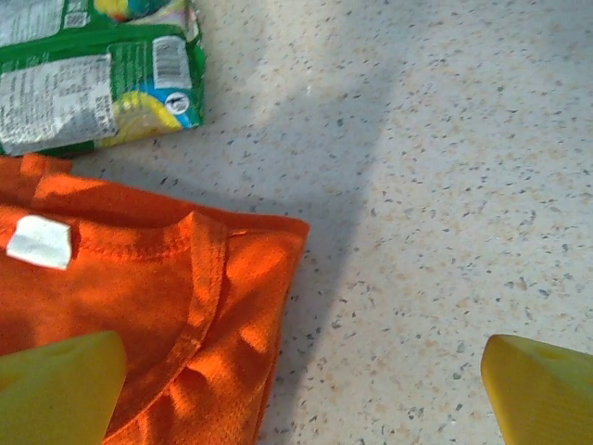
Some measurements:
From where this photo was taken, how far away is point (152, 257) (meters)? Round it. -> about 0.14 meters
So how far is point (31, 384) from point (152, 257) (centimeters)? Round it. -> about 8 centimeters
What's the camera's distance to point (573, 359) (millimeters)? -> about 74 millimeters
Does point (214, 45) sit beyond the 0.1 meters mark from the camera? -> yes
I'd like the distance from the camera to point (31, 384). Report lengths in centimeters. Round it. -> about 7 centimeters
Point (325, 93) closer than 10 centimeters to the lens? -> no
